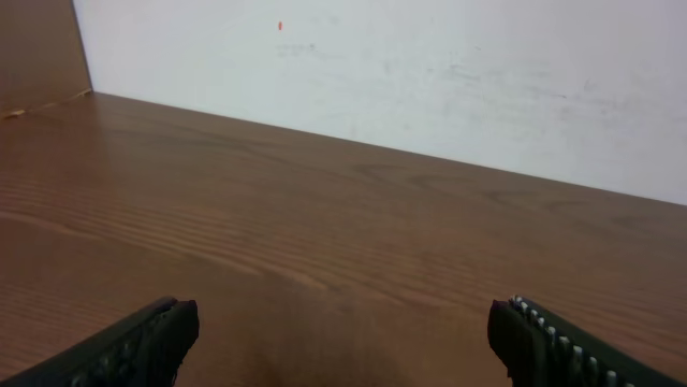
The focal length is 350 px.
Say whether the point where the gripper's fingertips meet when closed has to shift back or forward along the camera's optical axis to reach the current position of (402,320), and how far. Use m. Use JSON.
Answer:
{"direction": "forward", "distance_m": 0.208}

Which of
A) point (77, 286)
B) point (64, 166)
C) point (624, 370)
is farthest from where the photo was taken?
point (64, 166)

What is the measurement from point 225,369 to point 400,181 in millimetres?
352

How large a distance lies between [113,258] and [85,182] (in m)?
0.150

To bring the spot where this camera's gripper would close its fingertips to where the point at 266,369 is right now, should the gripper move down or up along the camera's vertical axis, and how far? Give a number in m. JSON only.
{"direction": "down", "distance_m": 0.092}

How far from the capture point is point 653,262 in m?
0.435

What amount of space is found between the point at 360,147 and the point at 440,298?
33.0 cm

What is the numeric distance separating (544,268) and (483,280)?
9.0 cm

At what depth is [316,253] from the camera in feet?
1.179

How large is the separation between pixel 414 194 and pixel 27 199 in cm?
45.3

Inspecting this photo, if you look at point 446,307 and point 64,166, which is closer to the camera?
point 446,307

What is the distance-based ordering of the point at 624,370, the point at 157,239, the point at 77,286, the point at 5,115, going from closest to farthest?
1. the point at 624,370
2. the point at 77,286
3. the point at 157,239
4. the point at 5,115

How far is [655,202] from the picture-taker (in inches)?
23.20

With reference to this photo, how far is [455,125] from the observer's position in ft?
1.915

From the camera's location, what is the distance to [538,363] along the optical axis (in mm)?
79

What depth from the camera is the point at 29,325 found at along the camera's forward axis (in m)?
0.250

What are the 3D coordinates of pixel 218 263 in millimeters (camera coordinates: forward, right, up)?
(327, -120, -65)

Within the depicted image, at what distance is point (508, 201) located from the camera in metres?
0.514

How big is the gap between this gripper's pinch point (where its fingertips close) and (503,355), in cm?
4.5

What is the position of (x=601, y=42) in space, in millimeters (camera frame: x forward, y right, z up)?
(500, 369, 219)

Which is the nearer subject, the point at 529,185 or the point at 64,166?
the point at 64,166

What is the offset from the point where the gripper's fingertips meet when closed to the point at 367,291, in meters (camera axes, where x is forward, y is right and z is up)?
(0.230, 0.020, -0.057)

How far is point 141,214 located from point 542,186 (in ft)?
1.919

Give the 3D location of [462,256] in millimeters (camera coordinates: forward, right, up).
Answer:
(390, 129, -70)

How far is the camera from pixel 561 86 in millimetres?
534

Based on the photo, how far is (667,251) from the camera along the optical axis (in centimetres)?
46.2
